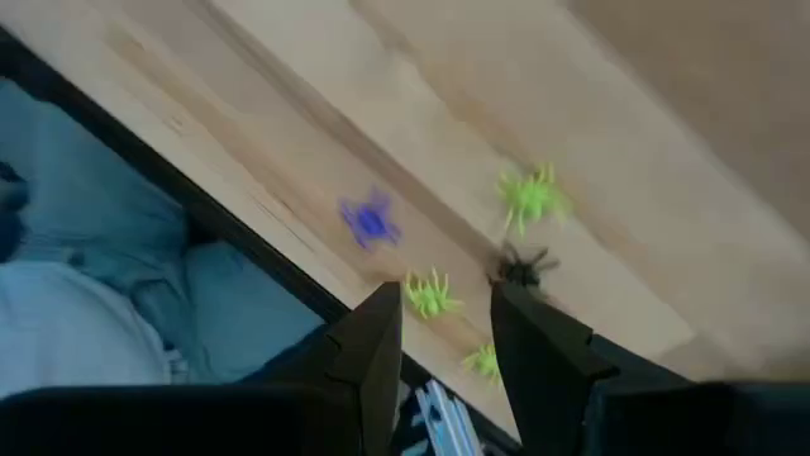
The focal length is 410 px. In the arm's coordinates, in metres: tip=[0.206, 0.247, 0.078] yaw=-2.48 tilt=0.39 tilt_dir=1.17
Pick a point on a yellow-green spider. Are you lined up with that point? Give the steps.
Yellow-green spider: pixel (482, 361)
Going straight down, the gripper lands at: (504, 175)
Gap right in the image ~ 0.002 m
Gap up in the image ~ -0.115 m
Image right, in the arm's axes = (cos(yaw), sin(yaw)) = (cos(-2.48), sin(-2.48)) = (-0.789, -0.614)
Image up, in the arm's axes = (-sin(yaw), cos(yaw)) = (0.614, -0.789)
Move = gap right * image right + gap up * image up = 0.002 * (-0.789, -0.614) + (-0.115) * (0.614, -0.789) = (-0.072, 0.090) m
Goal = tip + move = (0.206, 0.247) + (-0.072, 0.090) = (0.134, 0.337) m
Distance to move = sqrt((-0.072)**2 + 0.090**2) = 0.115 m
Lined up (within 0.02 m)? 0.115 >= 0.02, so no
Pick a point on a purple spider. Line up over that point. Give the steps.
Purple spider: pixel (363, 215)
Going straight down, the gripper lands at: (504, 175)
Gap right in the image ~ -0.067 m
Gap up in the image ~ -0.032 m
Image right, in the arm's axes = (cos(yaw), sin(yaw)) = (cos(-2.48), sin(-2.48)) = (-0.789, -0.614)
Image up, in the arm's axes = (-sin(yaw), cos(yaw)) = (0.614, -0.789)
Move = gap right * image right + gap up * image up = -0.067 * (-0.789, -0.614) + (-0.032) * (0.614, -0.789) = (0.033, 0.066) m
Goal = tip + move = (0.206, 0.247) + (0.033, 0.066) = (0.239, 0.313) m
Distance to move = sqrt(0.033**2 + 0.066**2) = 0.074 m
Lined up to begin with (within 0.02 m)? 0.074 >= 0.02, so no
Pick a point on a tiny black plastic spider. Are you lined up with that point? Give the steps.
Tiny black plastic spider: pixel (519, 271)
Going straight down, the gripper lands at: (504, 175)
Gap right in the image ~ 0.014 m
Gap up in the image ~ -0.049 m
Image right, in the arm's axes = (cos(yaw), sin(yaw)) = (cos(-2.48), sin(-2.48)) = (-0.789, -0.614)
Image up, in the arm's axes = (-sin(yaw), cos(yaw)) = (0.614, -0.789)
Move = gap right * image right + gap up * image up = 0.014 * (-0.789, -0.614) + (-0.049) * (0.614, -0.789) = (-0.041, 0.030) m
Goal = tip + move = (0.206, 0.247) + (-0.041, 0.030) = (0.165, 0.277) m
Distance to move = sqrt((-0.041)**2 + 0.030**2) = 0.051 m
Lined up (within 0.02 m)? 0.051 >= 0.02, so no
